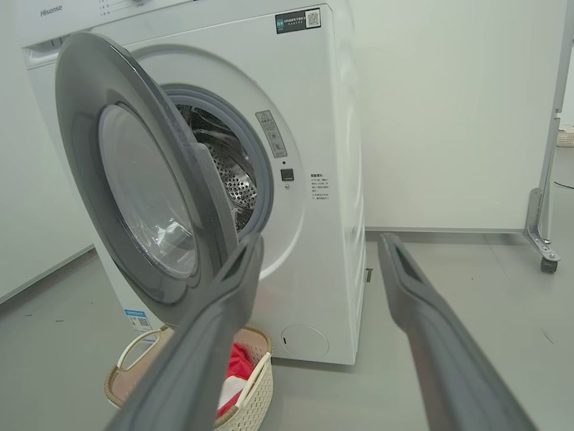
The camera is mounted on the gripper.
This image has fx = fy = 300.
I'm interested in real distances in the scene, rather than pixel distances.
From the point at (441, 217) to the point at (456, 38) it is 0.613 m.
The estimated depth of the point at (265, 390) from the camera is 0.580 m.
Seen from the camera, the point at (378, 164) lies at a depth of 1.124 m.
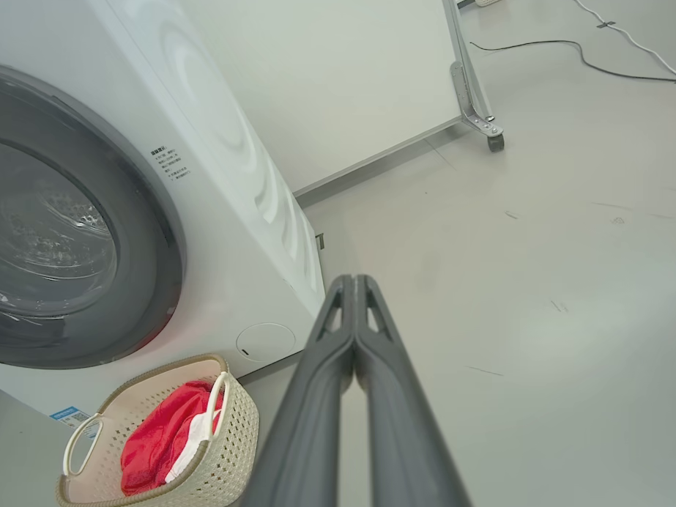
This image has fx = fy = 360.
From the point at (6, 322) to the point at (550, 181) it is 1.153 m.
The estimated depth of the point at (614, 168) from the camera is 0.823 m.
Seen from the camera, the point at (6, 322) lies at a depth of 0.561 m.
